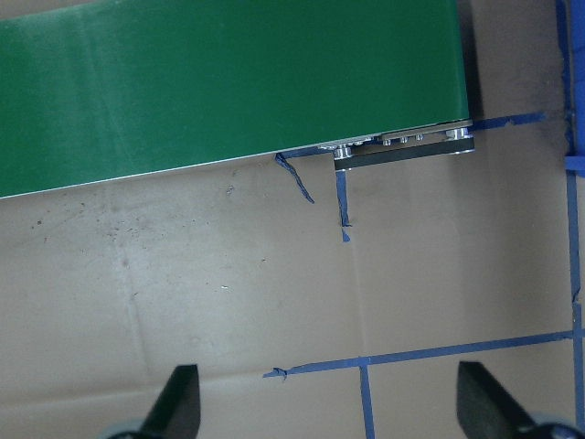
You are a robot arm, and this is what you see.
Determine whether pixel (545,220) is located at a distance greater than 0.2 metres from the camera.
[A] Yes
[B] No
A
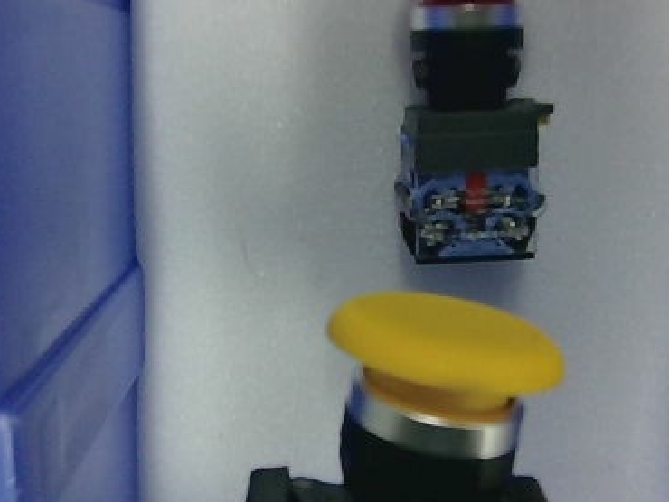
Determine whether pixel (640,248) is located at a distance greater than 0.4 metres from the camera.
[A] No
[B] Yes
A
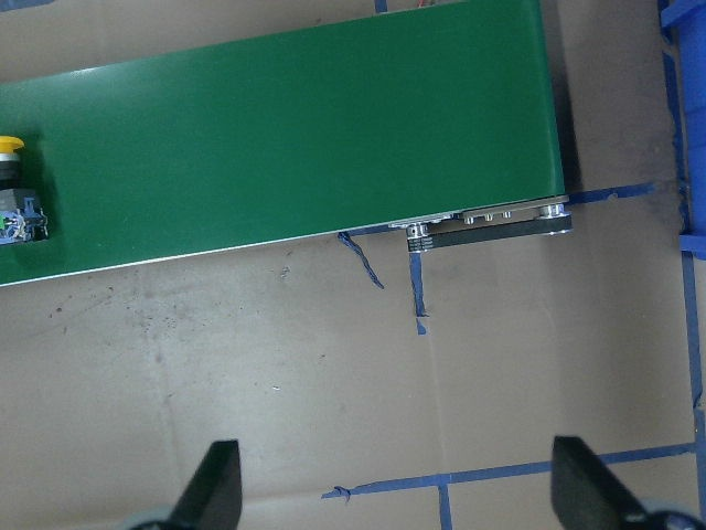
Determine whether pixel (54,462) is located at a distance greater than 1 metre from the camera.
[A] No
[B] Yes
A
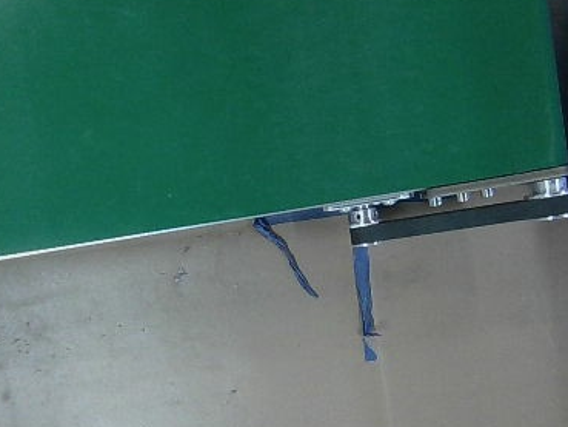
Determine whether pixel (113,282) is located at a distance greater than 1 metre from the camera.
[A] Yes
[B] No
B
